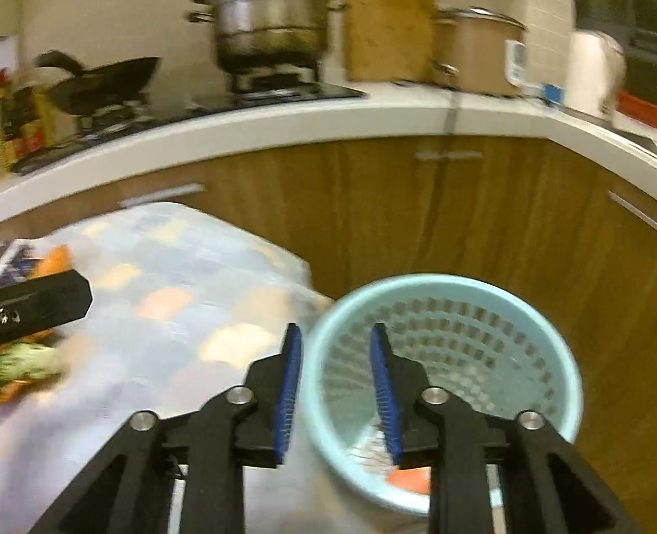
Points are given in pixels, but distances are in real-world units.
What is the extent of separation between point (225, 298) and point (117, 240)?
0.706 feet

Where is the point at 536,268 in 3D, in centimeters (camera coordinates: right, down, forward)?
(49.4, 0.7, 65.5)

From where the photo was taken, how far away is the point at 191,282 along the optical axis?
0.954 feet

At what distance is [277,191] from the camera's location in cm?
50.3

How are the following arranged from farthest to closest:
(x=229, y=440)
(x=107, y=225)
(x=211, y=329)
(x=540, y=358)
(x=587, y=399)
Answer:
(x=587, y=399)
(x=107, y=225)
(x=540, y=358)
(x=211, y=329)
(x=229, y=440)

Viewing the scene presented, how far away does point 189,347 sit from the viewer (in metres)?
0.231

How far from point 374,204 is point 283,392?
501 millimetres

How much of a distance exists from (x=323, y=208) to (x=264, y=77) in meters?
0.376

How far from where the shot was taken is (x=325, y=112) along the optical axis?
1.427 ft

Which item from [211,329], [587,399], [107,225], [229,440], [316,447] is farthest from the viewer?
[587,399]

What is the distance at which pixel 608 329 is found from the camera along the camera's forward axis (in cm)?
44.1

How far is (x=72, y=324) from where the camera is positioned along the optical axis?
0.248m

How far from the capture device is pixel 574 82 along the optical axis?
52.3 centimetres

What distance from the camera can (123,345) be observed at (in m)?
0.231

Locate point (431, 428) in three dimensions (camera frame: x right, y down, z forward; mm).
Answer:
(25, 39, 68)

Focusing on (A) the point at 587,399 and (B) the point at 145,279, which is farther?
(A) the point at 587,399

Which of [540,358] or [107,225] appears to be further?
[107,225]

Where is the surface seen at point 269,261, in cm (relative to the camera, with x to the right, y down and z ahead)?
(-6.1, -0.6, 33.0)

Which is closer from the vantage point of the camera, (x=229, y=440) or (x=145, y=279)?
(x=229, y=440)

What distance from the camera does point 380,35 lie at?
0.804 meters

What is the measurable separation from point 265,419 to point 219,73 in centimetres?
103.0

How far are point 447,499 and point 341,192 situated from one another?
1.678 ft

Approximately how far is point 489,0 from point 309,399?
4.408 feet
